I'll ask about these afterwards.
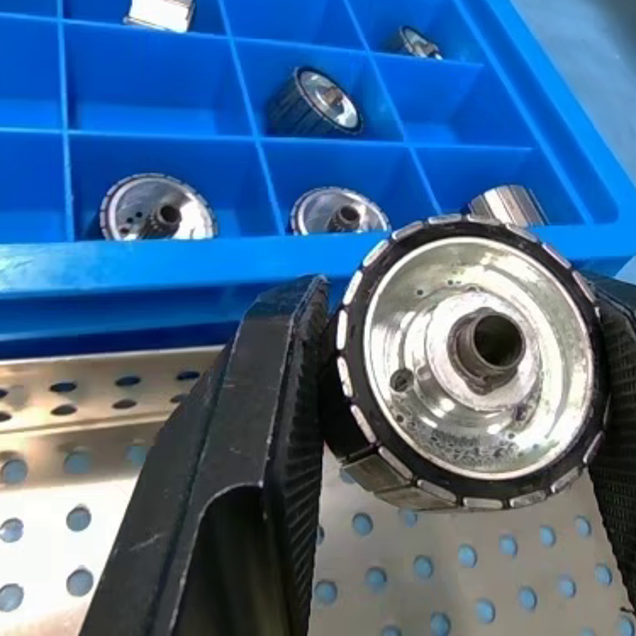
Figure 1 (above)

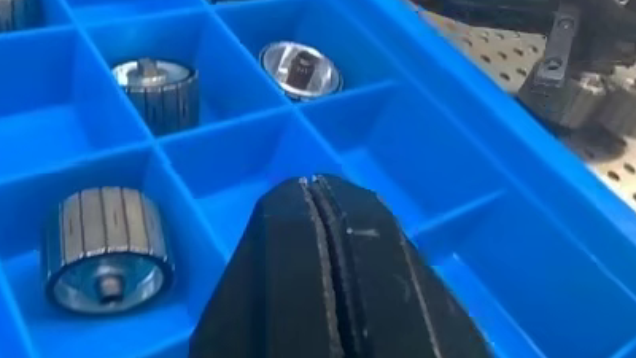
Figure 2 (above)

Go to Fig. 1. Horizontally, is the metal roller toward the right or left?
right
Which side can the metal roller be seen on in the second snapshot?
left
